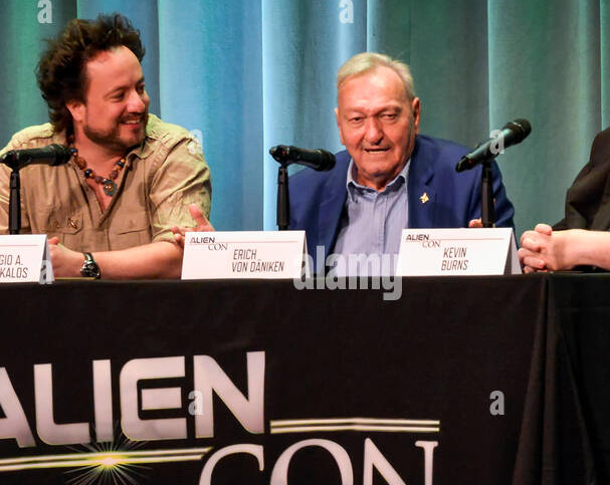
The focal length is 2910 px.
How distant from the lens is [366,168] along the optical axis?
7.55m

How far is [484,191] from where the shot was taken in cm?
643

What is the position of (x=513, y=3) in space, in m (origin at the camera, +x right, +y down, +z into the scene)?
(0.65, -0.74, 9.06)

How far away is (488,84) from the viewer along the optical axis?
9118 mm

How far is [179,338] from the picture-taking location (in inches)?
217

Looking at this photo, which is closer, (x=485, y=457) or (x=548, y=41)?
(x=485, y=457)

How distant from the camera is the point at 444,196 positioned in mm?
7451

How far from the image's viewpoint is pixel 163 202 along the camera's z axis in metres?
7.17

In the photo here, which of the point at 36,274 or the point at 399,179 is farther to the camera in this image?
the point at 399,179

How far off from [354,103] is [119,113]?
624 mm

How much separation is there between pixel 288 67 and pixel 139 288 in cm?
369

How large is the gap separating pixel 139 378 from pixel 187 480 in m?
0.22

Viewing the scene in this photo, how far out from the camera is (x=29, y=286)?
5.55 meters

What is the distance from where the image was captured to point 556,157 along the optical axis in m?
9.02

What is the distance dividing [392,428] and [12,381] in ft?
2.38

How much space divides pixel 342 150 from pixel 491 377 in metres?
3.22

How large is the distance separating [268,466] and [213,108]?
12.4ft

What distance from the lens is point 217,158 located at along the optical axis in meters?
9.06

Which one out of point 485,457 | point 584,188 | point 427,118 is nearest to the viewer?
point 485,457

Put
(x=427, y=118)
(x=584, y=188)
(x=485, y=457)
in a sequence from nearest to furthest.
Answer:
(x=485, y=457), (x=584, y=188), (x=427, y=118)

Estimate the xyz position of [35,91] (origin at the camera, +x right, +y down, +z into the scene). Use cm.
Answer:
(-85, -47, 916)

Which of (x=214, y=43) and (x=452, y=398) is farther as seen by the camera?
(x=214, y=43)

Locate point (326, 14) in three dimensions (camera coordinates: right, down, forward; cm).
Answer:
(7, -72, 920)
